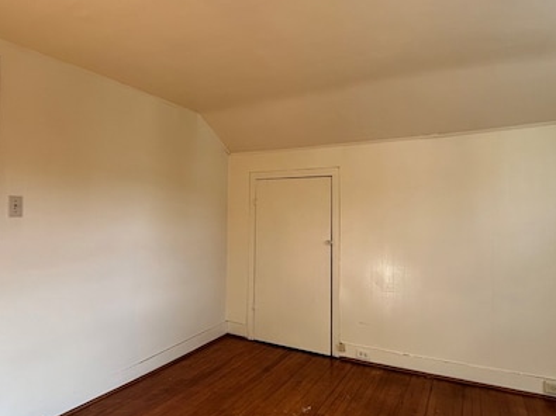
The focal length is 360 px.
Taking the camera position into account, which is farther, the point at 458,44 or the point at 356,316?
the point at 356,316

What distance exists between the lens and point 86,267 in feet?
8.34

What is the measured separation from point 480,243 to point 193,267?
102 inches

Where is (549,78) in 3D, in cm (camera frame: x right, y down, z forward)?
(180, -86, 250)

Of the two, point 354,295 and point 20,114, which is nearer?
point 20,114

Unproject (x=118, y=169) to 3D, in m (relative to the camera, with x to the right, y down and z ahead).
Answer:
(-1.24, -0.30, 2.78)

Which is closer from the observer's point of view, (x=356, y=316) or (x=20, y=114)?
(x=20, y=114)

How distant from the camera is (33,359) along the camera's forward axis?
2201 mm

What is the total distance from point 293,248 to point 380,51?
2144mm

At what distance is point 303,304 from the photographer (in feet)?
12.2

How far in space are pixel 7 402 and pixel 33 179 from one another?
1.33 m

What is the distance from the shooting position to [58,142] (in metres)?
2.36

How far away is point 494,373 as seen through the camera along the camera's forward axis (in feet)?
9.81

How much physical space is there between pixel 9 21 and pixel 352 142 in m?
2.73

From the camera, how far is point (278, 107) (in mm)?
3258

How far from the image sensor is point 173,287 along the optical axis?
132 inches

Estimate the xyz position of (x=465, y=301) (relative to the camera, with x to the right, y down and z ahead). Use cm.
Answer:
(156, 78, 311)

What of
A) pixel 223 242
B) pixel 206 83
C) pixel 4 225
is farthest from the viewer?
pixel 223 242

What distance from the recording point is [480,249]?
308 cm

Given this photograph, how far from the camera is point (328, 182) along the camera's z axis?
3664 millimetres

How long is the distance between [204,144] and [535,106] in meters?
2.83

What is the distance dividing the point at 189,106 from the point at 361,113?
156 centimetres

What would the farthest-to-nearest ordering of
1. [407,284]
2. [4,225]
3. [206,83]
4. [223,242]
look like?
[223,242], [407,284], [206,83], [4,225]
